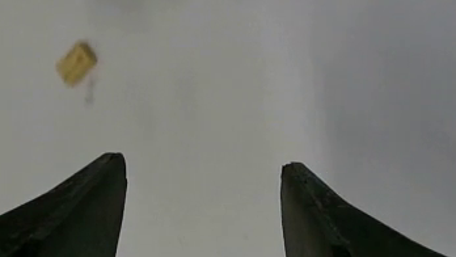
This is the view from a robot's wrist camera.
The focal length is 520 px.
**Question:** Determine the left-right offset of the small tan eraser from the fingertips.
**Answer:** Left by 4.5 in

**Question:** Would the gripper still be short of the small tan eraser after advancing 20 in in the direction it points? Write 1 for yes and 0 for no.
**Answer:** 0

